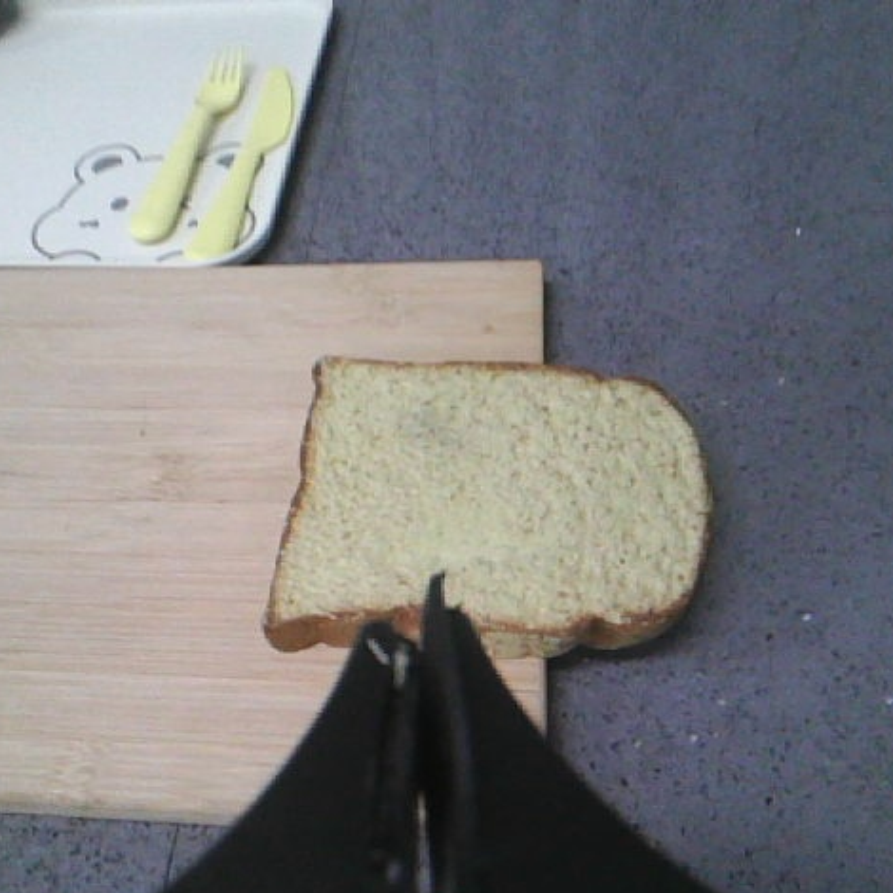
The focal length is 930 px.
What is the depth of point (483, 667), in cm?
9.8
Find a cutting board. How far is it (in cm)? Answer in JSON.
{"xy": [38, 531], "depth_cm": 34.8}
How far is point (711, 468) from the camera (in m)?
0.352
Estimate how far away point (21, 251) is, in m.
0.468
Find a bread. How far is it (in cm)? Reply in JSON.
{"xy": [532, 483], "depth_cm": 31.6}
